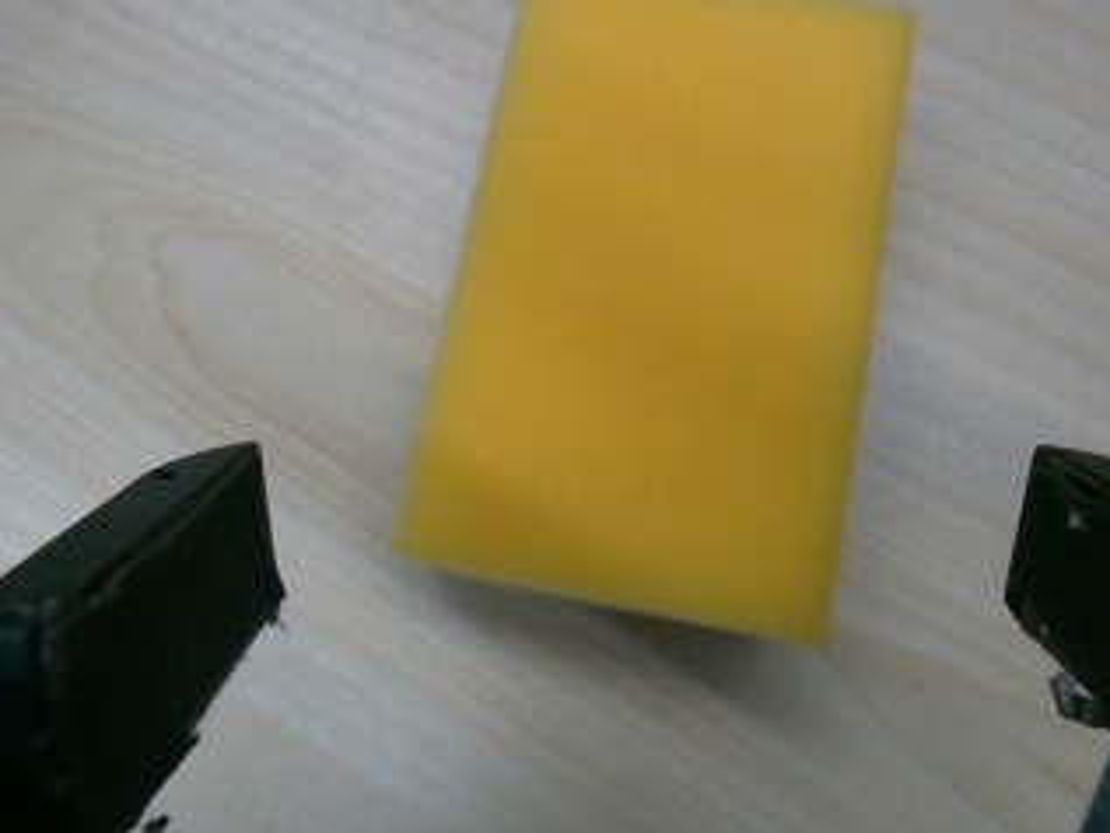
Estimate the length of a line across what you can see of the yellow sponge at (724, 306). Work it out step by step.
Physical span ≈ 6.8 cm
Endpoints: (461, 267), (869, 329)
Span in the image = √((869 - 461)² + (329 - 267)²) = 413 px
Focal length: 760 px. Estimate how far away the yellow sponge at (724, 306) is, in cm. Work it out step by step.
Depth = focal length × physical span / span in the image = 760 × 6.8 / 413 = 12.5 cm
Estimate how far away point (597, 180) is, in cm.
12.8
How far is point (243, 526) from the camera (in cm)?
7.9
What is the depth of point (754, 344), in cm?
12.3
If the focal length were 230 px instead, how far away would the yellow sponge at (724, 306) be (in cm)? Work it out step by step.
Depth = focal length × physical span / span in the image = 230 × 6.8 / 413 = 3.8 cm
